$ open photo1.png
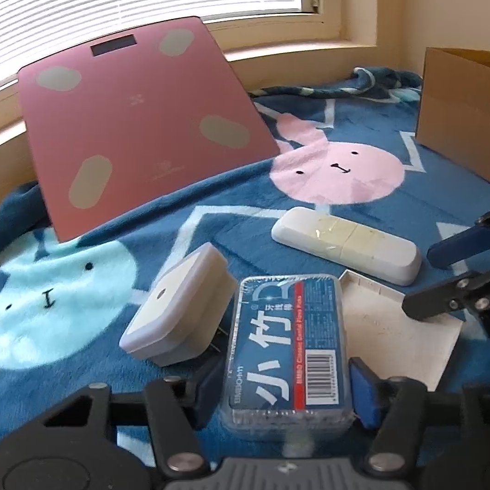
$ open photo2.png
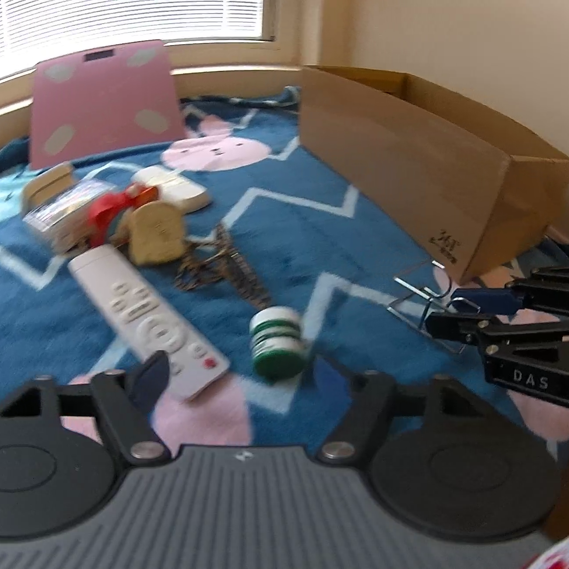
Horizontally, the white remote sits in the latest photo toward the left.
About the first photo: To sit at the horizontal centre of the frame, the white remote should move left.
